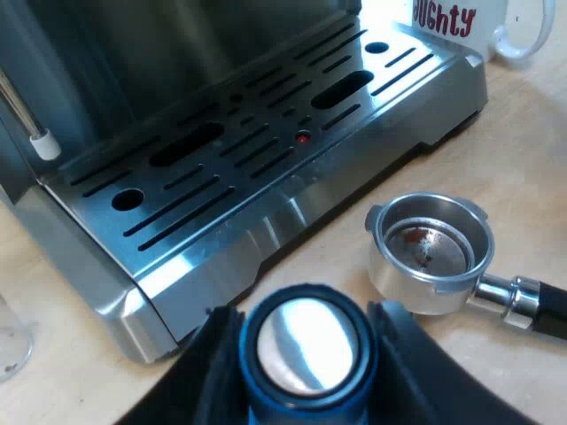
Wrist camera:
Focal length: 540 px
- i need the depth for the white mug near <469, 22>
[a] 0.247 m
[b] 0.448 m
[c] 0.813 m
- [b]
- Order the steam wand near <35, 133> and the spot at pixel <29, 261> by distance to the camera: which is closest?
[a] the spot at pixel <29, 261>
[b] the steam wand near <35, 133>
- [b]
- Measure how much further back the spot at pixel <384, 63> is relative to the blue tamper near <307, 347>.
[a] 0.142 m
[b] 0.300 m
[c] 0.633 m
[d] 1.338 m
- [b]
